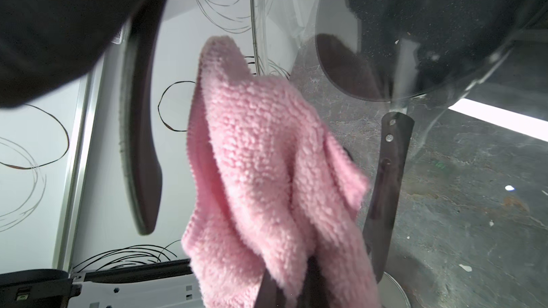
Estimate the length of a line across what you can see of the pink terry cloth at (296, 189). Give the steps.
True size ≈ 6.6 cm
Endpoints: (196, 202), (367, 180)
Size in the image = sqrt((367 - 196)^2 + (202 - 180)^2) = 172 px
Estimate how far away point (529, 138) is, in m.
0.23
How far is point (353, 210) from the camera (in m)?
0.08
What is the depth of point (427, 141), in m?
0.31
